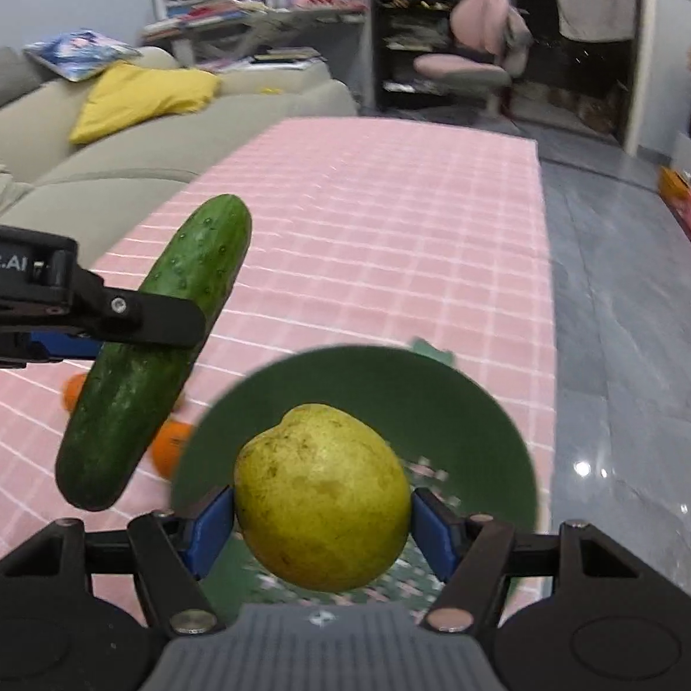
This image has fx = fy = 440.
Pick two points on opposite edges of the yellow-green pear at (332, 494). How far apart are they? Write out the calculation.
Physical size ≈ 5.2 cm
Edges: (252, 554), (393, 450)
Apparent size = √((393 − 252)² + (554 − 450)²) = 175 px
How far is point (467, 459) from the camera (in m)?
0.266
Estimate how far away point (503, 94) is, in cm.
173.1
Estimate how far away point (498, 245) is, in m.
0.497
